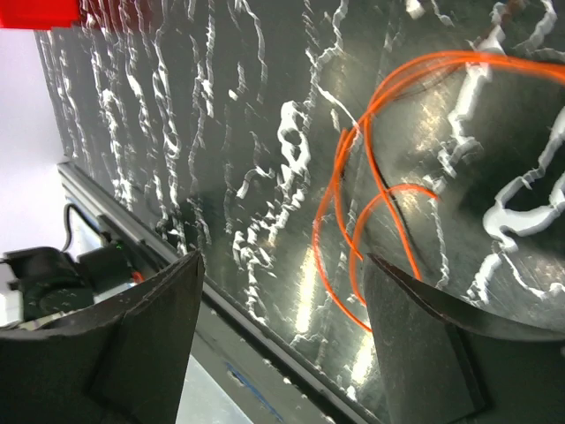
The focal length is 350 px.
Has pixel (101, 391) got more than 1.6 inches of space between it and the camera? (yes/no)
yes
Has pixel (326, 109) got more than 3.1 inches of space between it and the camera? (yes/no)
yes
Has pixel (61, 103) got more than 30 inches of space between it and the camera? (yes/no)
no
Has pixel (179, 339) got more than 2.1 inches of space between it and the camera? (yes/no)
yes
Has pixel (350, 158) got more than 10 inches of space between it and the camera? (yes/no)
no
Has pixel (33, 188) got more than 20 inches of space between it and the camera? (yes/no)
yes
